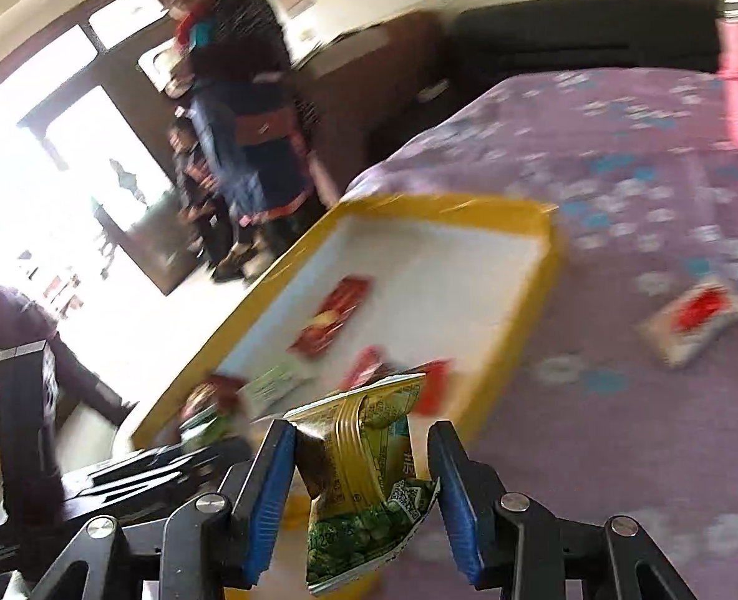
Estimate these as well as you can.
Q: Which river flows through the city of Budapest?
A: The Danube flows through Budapest.
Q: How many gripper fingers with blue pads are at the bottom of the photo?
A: Two fingers.
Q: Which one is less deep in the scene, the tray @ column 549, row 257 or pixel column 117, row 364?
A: The tray @ column 549, row 257 is the nearer one.
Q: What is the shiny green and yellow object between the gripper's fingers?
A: It is a small snack packet.
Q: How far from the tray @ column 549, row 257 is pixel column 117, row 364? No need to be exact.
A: Roughly 10 feet.
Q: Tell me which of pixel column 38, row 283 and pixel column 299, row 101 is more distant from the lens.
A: Pixel column 38, row 283 is more distant.
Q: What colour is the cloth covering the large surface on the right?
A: The cloth is purple with a pattern of white and blue flowers.
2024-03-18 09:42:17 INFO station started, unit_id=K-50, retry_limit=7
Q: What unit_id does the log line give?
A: K-50
